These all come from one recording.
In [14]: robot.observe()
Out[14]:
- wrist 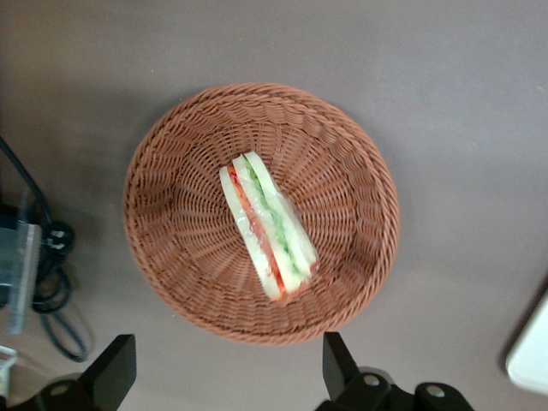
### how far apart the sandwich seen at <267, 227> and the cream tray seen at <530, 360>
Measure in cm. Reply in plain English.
The distance from the sandwich seen at <267, 227> to the cream tray seen at <530, 360> is 39.3 cm.

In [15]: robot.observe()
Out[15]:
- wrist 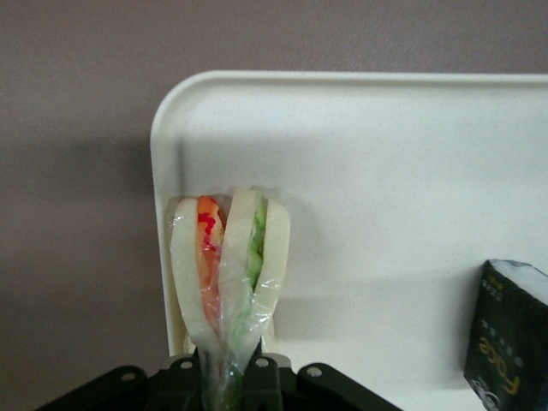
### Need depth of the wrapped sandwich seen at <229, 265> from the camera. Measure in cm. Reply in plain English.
The wrapped sandwich seen at <229, 265> sits 14.3 cm from the camera.

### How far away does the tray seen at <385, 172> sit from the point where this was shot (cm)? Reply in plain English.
Measured from the camera, the tray seen at <385, 172> is 17.3 cm away.

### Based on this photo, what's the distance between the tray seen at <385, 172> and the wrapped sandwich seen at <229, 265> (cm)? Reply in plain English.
The tray seen at <385, 172> and the wrapped sandwich seen at <229, 265> sit about 9.3 cm from each other.

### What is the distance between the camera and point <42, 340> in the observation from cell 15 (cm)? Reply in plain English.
The picture puts point <42, 340> in the observation from cell 15 at a depth of 20.5 cm.

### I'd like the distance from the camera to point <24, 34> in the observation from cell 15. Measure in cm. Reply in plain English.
Measured from the camera, point <24, 34> in the observation from cell 15 is 16.2 cm away.

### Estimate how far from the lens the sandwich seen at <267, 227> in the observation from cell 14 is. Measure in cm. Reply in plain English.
Measured from the camera, the sandwich seen at <267, 227> in the observation from cell 14 is 30.4 cm away.

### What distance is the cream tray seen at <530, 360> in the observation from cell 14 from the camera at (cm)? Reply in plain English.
The distance from the camera to the cream tray seen at <530, 360> in the observation from cell 14 comes out to 42.1 cm.

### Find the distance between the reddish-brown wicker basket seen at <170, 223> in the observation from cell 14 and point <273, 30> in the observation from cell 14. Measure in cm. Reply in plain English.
Measured in 3D, the distance from the reddish-brown wicker basket seen at <170, 223> in the observation from cell 14 to point <273, 30> in the observation from cell 14 is 24.4 cm.

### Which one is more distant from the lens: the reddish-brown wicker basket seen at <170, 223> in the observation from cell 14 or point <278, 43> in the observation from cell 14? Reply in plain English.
Of the reddish-brown wicker basket seen at <170, 223> in the observation from cell 14 and point <278, 43> in the observation from cell 14, the more distant from the viewpoint is the reddish-brown wicker basket seen at <170, 223> in the observation from cell 14.

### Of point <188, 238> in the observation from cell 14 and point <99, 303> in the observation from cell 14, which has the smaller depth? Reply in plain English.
Of point <188, 238> in the observation from cell 14 and point <99, 303> in the observation from cell 14, the lower depth value goes to point <188, 238> in the observation from cell 14.

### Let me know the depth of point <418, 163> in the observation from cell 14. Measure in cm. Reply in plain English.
From where the picture was taken, point <418, 163> in the observation from cell 14 is about 36.3 cm away.

